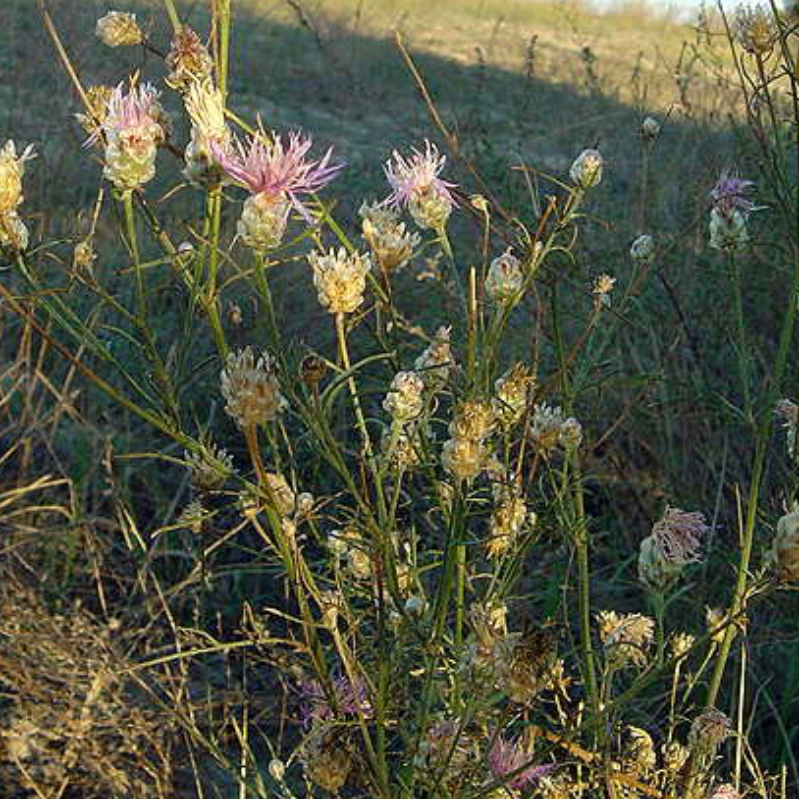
So how long's the pink thistle flower located at (277, 167) (meters)?
Roughly 0.027 m.
